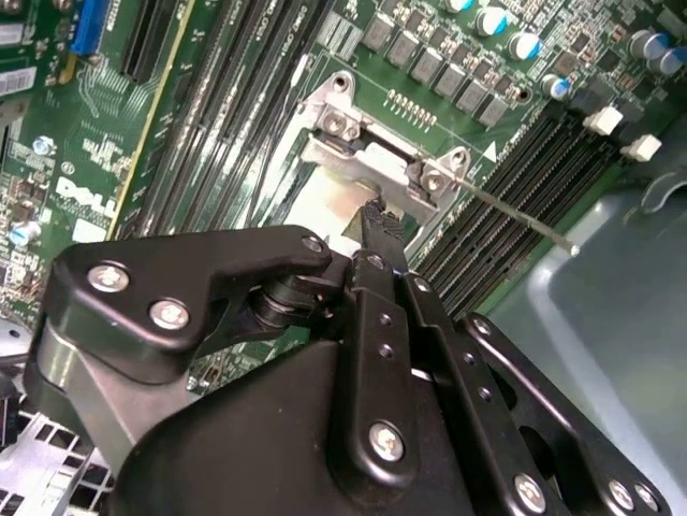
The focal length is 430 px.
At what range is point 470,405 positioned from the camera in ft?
0.259

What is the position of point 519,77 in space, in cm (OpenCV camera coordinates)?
(6.6, -6.6, 15.7)

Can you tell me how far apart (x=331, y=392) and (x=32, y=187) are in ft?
0.580

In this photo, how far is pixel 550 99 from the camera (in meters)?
0.161

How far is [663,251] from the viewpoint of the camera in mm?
150

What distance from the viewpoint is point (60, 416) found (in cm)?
7.5

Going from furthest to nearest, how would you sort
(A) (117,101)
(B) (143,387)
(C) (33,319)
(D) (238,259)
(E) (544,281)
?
(C) (33,319)
(E) (544,281)
(A) (117,101)
(D) (238,259)
(B) (143,387)

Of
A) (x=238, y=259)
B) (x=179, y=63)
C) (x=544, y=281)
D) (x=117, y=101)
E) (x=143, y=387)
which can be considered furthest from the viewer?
(x=544, y=281)

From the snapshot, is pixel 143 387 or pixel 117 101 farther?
pixel 117 101

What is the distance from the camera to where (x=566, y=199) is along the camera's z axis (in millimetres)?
177

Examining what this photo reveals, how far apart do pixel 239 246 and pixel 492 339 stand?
0.234 feet

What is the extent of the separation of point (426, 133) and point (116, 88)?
12.1 centimetres

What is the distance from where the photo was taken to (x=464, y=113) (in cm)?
16.4

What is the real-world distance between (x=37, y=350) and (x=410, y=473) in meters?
0.066

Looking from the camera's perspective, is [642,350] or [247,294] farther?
[642,350]

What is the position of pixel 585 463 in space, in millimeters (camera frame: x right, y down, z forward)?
(49, 42, 85)

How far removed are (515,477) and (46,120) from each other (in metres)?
0.198

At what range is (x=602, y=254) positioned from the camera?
175mm

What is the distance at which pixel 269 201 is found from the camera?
18.1cm

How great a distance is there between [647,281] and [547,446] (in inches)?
3.53

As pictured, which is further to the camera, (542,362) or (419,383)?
(542,362)

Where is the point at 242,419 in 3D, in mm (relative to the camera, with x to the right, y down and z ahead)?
(-15, 24, 62)

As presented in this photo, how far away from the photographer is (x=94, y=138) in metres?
0.171
